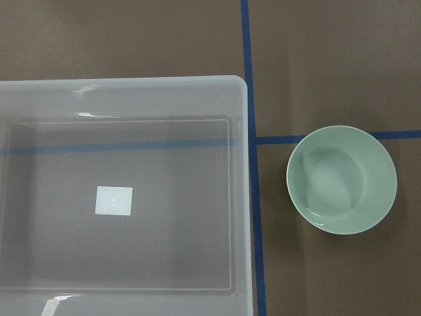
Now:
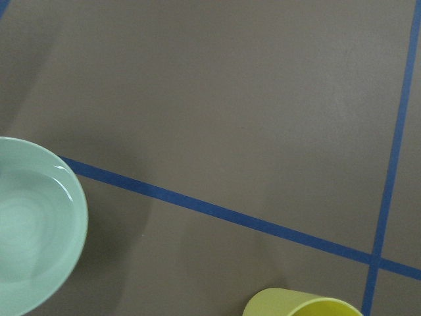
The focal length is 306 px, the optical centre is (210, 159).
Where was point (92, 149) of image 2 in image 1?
[346, 122]
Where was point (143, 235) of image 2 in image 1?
[402, 161]
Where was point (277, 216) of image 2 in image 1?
out of view
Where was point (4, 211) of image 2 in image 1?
[317, 176]
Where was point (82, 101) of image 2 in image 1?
[325, 95]
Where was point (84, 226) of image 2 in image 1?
[388, 160]
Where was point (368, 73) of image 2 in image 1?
out of view
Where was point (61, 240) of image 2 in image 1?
[357, 181]
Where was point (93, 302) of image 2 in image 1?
[393, 210]
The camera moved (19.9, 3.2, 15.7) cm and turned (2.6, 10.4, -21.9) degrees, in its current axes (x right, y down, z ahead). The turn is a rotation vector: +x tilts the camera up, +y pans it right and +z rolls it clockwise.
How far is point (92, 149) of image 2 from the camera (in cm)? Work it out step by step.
In image 1: (346, 122)
Lens distortion: small
Without the rotation = (346, 122) rotated by (-2.6, -10.4, 21.9) degrees = (286, 177)
Parallax in x = 286 − 92 = 194 px
Pixels from centre = 286 − 210 = 76 px
Depth = (focal length × move right − pixels from centre × move ahead) ÷ parallax = (306 × 19.9 − 76 × 15.7) ÷ 194 = (6089.4 − 1193.2) ÷ 194 = 4896.2 ÷ 194 = 25.2 cm
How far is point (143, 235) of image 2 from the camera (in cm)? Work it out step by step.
In image 1: (402, 161)
Lens distortion: small
Without the rotation = (402, 161) rotated by (-2.6, -10.4, 21.9) degrees = (318, 230)
Parallax in x = 318 − 143 = 175 px
Pixels from centre = 318 − 210 = 108 px
Depth = (focal length × move right − pixels from centre × move ahead) ÷ parallax = (306 × 19.9 − 108 × 15.7) ÷ 175 = (6089.4 − 1695.6) ÷ 175 = 4393.8 ÷ 175 = 25.1 cm
